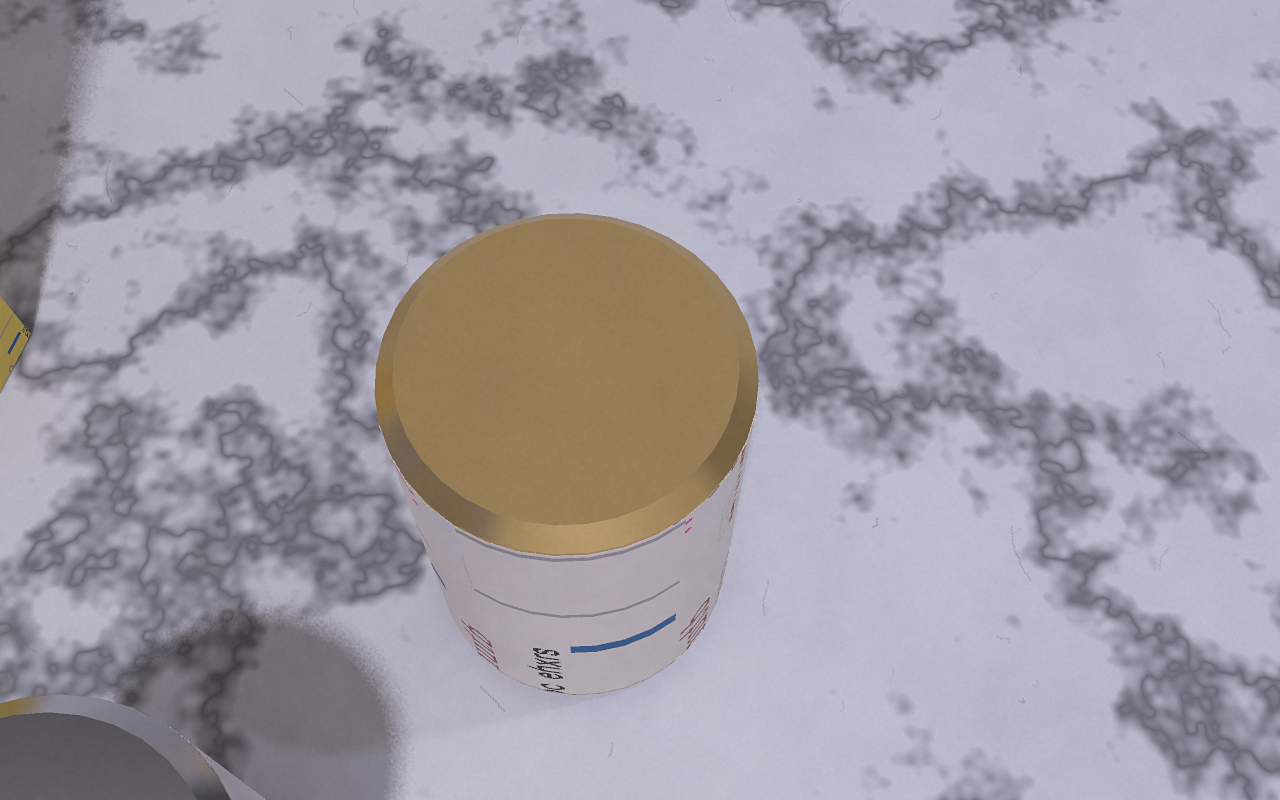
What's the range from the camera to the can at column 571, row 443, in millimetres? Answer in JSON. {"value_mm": 250}
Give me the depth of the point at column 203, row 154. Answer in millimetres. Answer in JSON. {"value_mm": 413}
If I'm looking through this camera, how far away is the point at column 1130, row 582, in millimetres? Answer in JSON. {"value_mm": 355}
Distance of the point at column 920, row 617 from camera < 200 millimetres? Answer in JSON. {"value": false}
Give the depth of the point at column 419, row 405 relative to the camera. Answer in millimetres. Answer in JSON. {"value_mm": 253}
